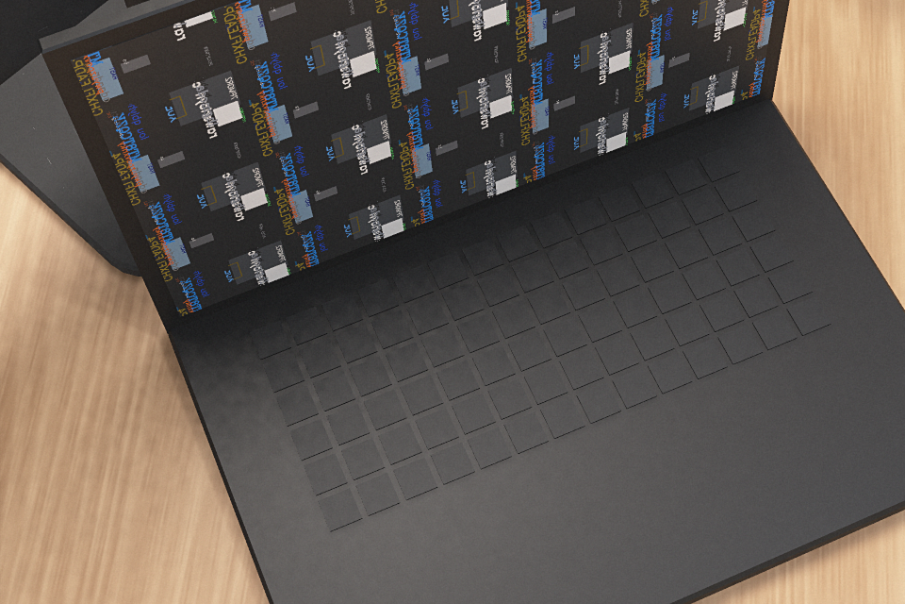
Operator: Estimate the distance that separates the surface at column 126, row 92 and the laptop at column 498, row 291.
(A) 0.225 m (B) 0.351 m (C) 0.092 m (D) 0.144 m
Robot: A
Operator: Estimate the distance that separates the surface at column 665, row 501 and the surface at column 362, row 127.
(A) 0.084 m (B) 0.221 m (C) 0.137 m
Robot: B
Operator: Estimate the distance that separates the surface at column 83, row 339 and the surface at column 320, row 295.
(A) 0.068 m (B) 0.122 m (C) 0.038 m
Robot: B
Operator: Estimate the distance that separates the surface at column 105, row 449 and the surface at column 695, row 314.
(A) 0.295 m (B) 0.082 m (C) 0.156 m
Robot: A
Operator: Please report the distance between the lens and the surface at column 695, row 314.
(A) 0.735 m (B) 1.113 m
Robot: A
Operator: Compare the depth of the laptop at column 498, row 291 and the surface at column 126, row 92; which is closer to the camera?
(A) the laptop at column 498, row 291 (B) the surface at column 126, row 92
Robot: B
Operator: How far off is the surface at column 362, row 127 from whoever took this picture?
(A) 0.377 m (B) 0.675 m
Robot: B
